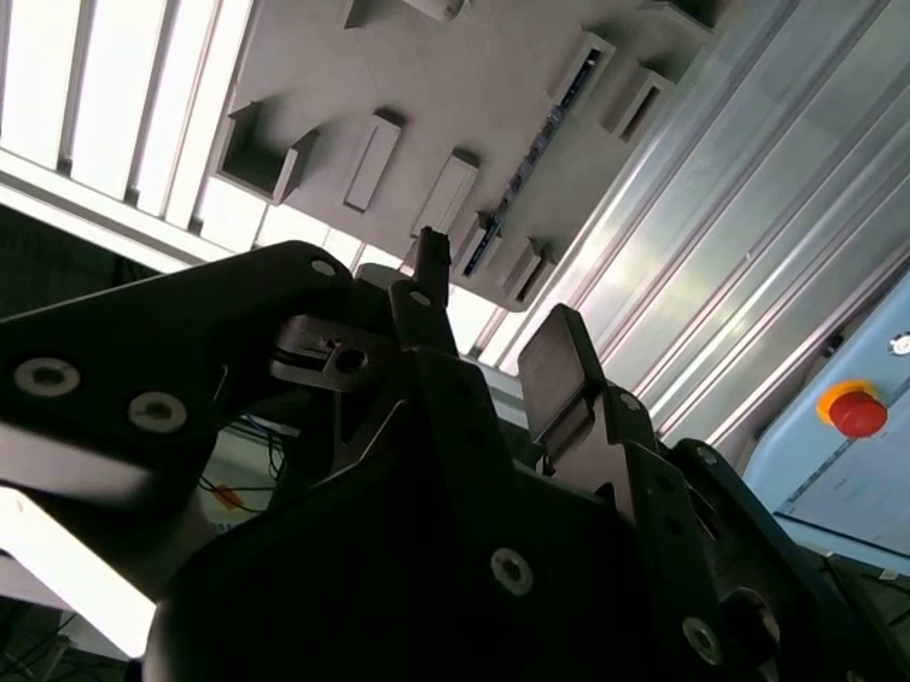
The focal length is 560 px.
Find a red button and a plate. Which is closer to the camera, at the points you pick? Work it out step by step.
Red button: pixel (856, 412), depth ≈ 34.8 cm
Plate: pixel (469, 84), depth ≈ 29.7 cm
Comparison: 29.7 < 34.8
Answer: plate
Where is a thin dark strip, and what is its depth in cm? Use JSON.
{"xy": [542, 135], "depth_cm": 30.5}
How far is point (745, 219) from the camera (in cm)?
34.0
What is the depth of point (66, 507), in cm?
6.3
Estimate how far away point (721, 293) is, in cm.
36.6
